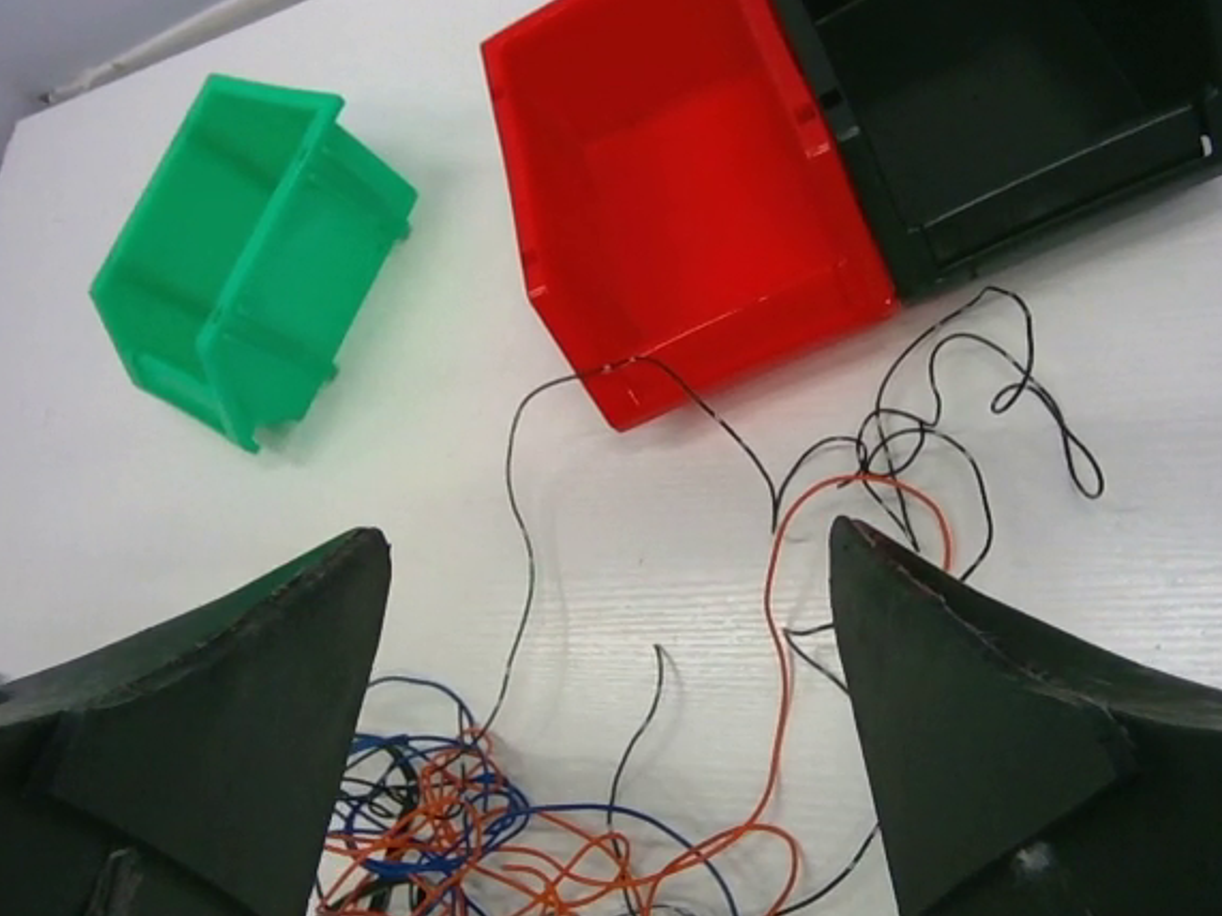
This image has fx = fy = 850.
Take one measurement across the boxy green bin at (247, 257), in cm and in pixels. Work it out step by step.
Physical size: about 13.3 cm
Opposite edges: (145, 191), (357, 310)
Size in the image = sqrt((357 - 145)^2 + (310 - 191)^2) = 243 px
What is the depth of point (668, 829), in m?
0.308
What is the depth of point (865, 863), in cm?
27.7
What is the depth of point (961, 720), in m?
0.089
